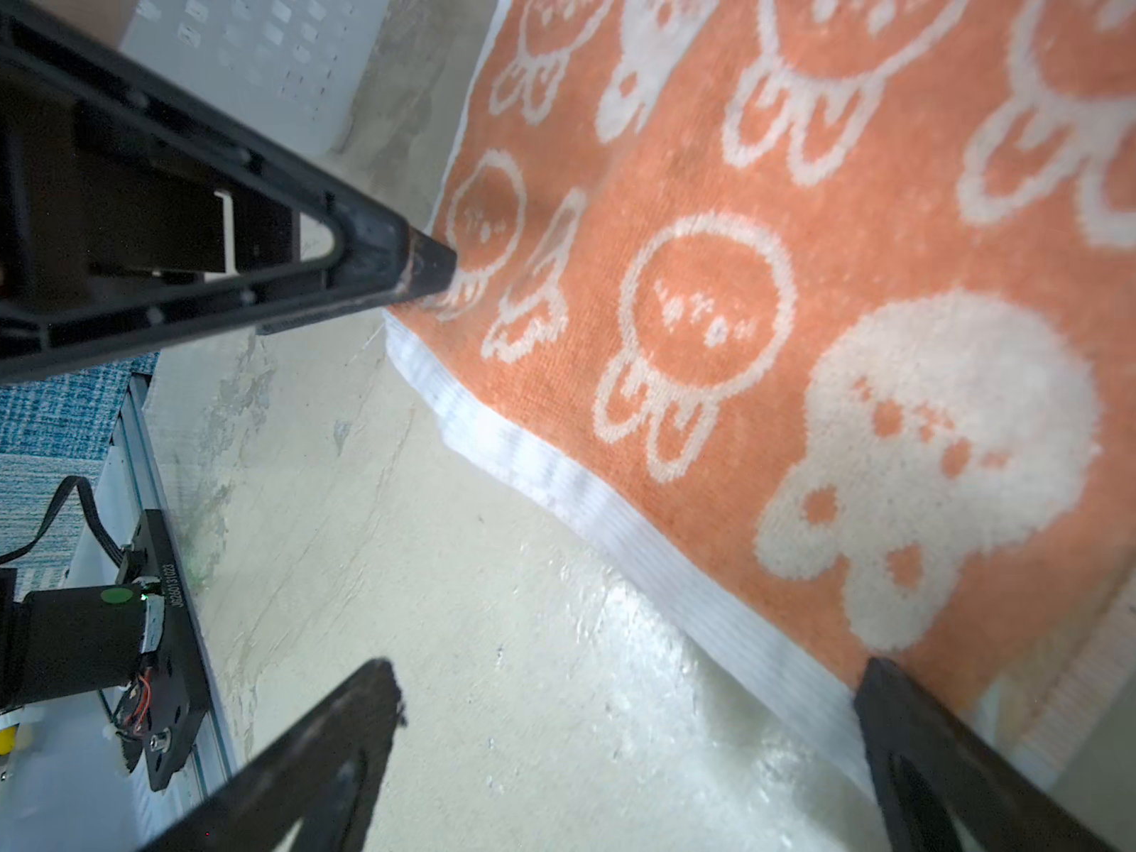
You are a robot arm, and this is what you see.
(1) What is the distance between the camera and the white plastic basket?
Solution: ~24.4 centimeters.
